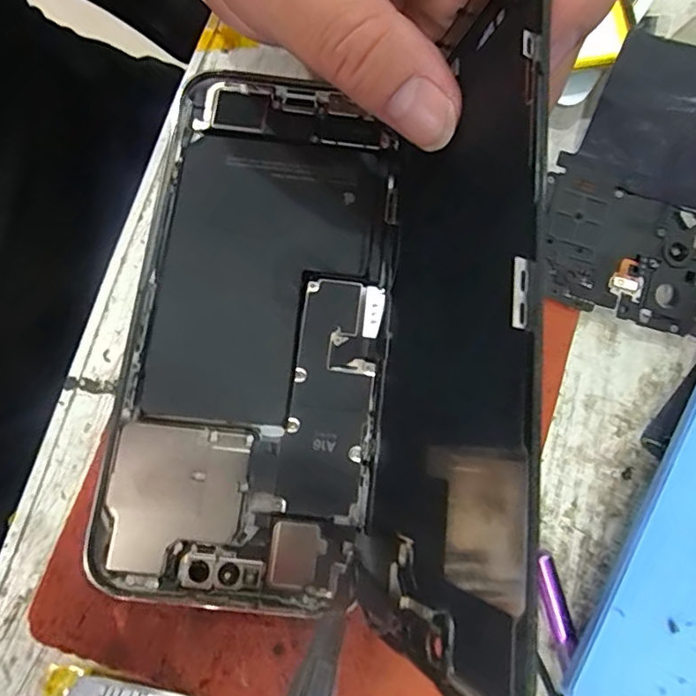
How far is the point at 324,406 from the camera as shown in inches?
6.41

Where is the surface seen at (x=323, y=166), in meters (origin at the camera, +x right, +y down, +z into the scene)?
(-0.008, -0.058, 0.178)

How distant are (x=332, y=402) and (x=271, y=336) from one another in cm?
2.7

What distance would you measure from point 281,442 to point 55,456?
96mm

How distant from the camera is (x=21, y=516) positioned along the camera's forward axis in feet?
0.660

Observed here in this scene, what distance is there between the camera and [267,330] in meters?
0.168

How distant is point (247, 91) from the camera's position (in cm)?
18.3

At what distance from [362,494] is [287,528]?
23mm

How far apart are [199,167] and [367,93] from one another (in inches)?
2.52

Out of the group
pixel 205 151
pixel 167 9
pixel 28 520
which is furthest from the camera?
pixel 167 9

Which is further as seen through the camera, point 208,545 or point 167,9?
point 167,9

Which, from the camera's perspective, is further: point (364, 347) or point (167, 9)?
point (167, 9)

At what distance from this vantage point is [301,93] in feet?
0.597

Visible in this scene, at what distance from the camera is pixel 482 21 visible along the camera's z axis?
0.422 feet

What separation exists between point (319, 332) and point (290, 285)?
0.69 inches

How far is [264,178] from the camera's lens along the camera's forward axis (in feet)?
0.577

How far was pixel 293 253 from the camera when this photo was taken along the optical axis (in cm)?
17.3

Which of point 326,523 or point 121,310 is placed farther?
point 121,310

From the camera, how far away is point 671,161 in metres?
0.195

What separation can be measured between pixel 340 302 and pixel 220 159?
0.060 m

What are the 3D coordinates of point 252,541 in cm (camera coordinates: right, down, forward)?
(-2.7, 5.4, 16.1)

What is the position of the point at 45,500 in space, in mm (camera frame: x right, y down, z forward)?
(-105, 53, 202)

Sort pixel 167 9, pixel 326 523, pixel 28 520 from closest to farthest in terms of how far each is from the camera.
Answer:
pixel 326 523
pixel 28 520
pixel 167 9
